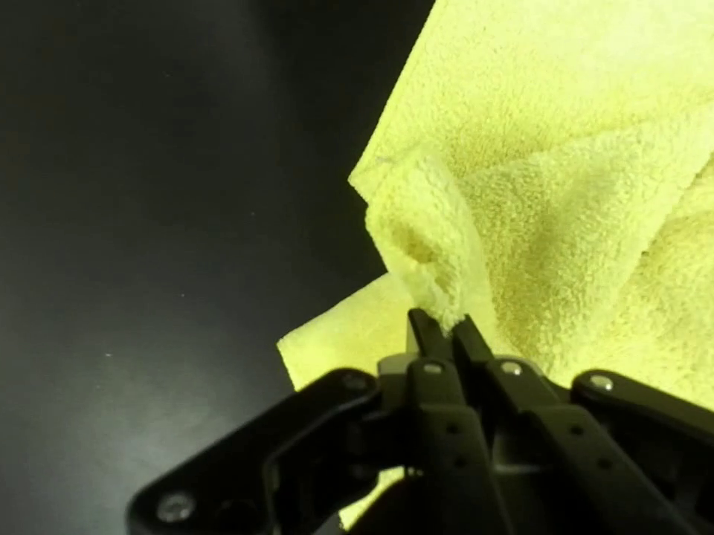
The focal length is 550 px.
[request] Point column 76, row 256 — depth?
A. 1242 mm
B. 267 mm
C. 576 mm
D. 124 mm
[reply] B
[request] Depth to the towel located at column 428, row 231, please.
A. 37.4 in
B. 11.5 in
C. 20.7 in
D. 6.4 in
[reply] D
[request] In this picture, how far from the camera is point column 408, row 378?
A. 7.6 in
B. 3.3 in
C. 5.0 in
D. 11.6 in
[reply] C
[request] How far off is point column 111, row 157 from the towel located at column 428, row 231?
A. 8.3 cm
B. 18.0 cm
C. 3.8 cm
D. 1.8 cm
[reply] B
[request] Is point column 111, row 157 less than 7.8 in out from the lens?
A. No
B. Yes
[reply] A
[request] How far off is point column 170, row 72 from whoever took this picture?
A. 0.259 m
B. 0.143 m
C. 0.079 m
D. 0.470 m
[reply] A
